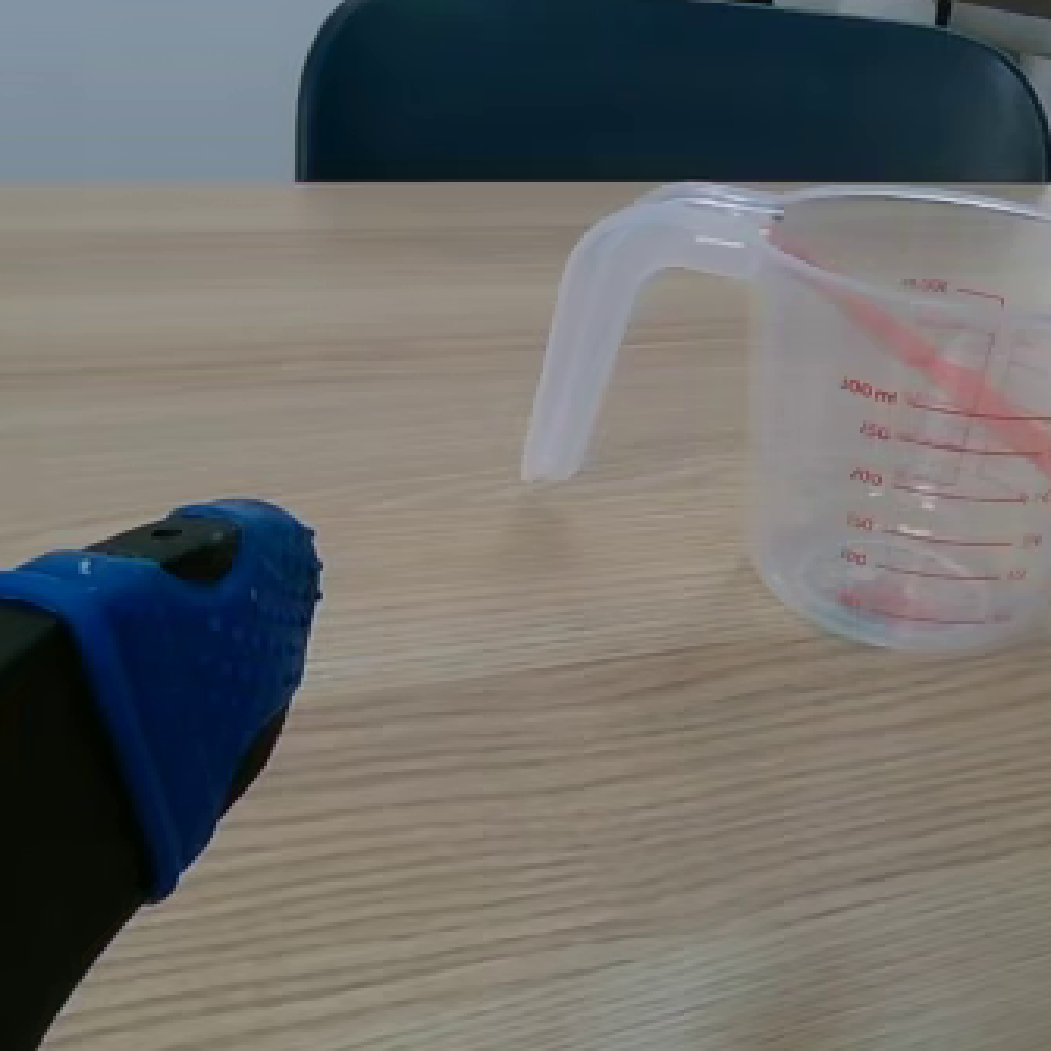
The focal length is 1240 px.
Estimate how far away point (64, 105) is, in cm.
141.1
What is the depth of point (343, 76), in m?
0.633
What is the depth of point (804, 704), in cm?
26.6
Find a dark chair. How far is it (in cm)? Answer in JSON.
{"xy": [669, 83], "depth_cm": 71.5}
